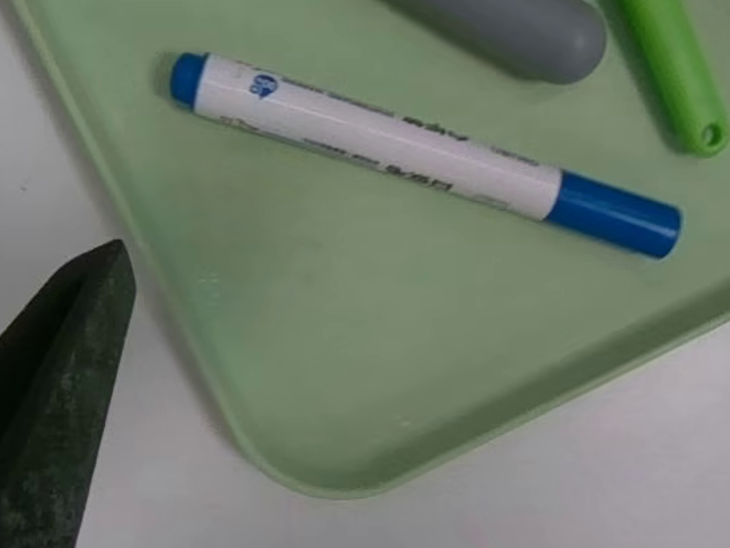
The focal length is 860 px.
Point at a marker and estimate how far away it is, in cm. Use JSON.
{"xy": [390, 144], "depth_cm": 23.1}
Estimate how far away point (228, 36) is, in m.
0.235
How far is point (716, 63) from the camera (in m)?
0.254
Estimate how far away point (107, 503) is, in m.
0.248
